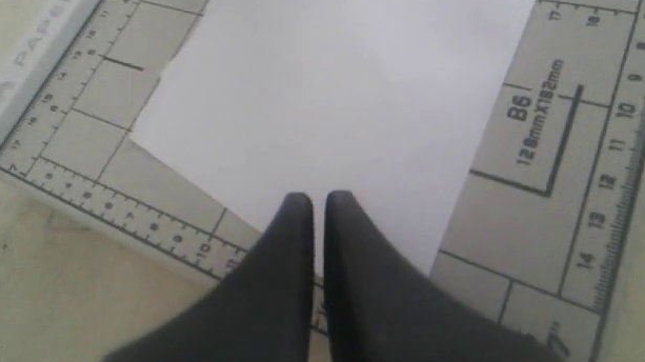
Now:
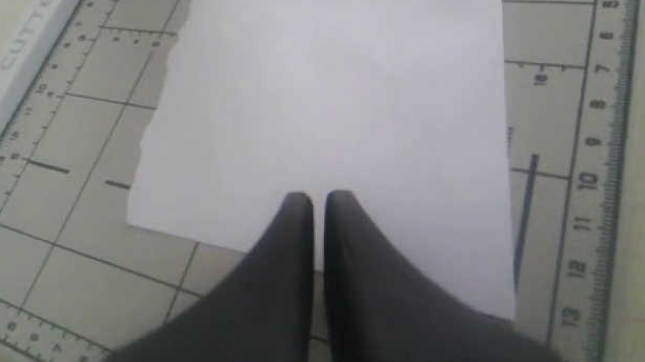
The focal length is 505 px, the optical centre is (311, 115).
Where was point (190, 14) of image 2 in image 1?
out of view
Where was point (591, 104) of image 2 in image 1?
[638, 45]
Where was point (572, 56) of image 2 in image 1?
[626, 2]
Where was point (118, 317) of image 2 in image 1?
[187, 192]
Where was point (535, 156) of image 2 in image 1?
[580, 86]
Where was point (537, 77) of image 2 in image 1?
[590, 18]
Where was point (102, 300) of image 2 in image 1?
[173, 178]
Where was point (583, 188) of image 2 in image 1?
[621, 116]
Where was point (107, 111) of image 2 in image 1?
[181, 19]
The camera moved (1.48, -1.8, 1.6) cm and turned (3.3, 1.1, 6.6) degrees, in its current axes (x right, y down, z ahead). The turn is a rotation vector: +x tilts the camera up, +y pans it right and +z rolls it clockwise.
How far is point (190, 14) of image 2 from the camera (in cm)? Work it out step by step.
Match in image 1: out of view, so can't triangulate
Estimated depth ≈ 18.9 cm
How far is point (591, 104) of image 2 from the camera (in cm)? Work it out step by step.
Match in image 1: (638, 45)
Lens distortion: small
Without the rotation = (638, 45) rotated by (-3.3, -1.1, -6.6) degrees = (613, 39)
Parallax in y = 39 - 104 = -65 px
Pixels from centre = 39 - 115 = -76 px
Depth = (focal length · move down - pixels from centre · move ahead) / parallax = (505 · (-1.8) - (-76) · 1.6) / (-65) = (-909 - (-121.6)) / (-65) = -787.4 / (-65) = 12.1 cm
